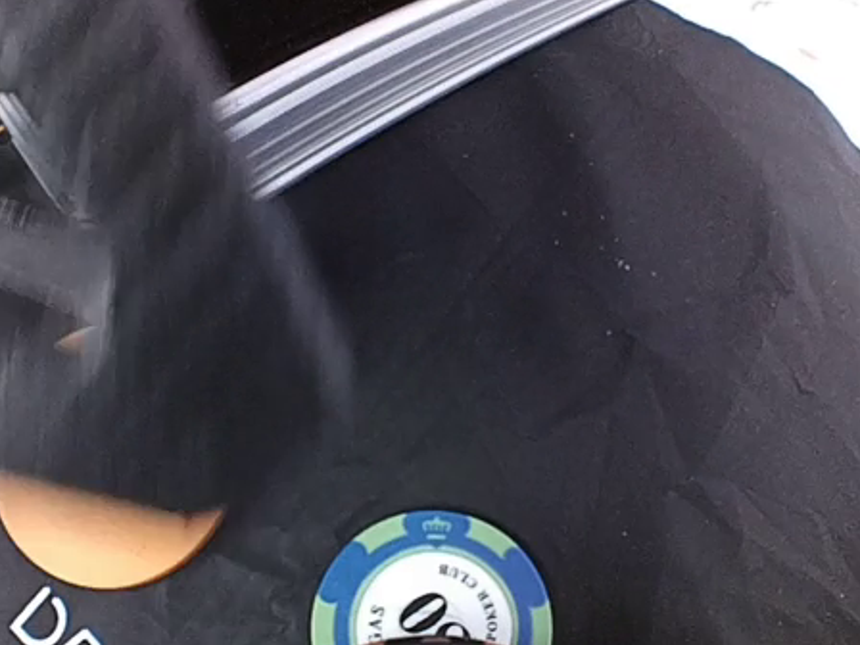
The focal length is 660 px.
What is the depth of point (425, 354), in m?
0.119
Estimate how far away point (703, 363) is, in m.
0.125
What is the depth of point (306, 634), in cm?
10.0
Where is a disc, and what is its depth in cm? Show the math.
Location: (434, 571)
Edges: (321, 585), (544, 587)
Size in the image = sqrt((544 - 321)^2 + (587 - 585)^2) = 223 px
True size: about 3.7 cm
Distance from the camera = focal length * true size / size in the image = 660 * 3.7 / 223 = 11.0 cm
